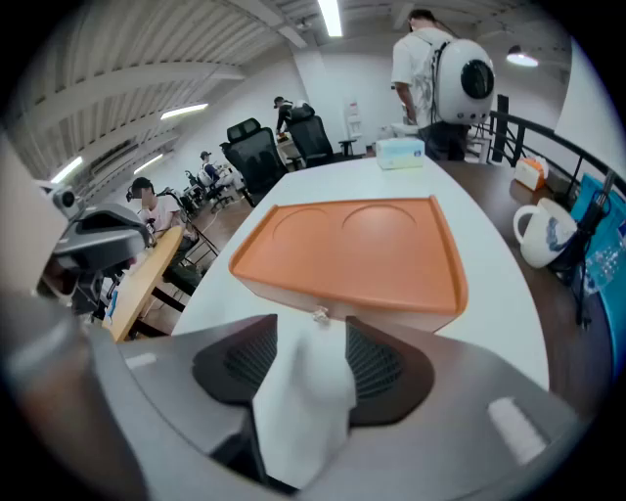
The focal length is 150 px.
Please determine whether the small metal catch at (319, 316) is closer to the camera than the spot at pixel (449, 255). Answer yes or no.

no

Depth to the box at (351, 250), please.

15.1 cm

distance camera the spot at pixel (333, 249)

16.1 cm

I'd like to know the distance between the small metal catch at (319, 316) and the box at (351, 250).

8.0 cm

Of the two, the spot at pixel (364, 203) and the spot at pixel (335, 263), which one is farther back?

the spot at pixel (364, 203)

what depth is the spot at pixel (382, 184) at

36.1 cm

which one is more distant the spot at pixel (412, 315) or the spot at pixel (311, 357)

the spot at pixel (311, 357)

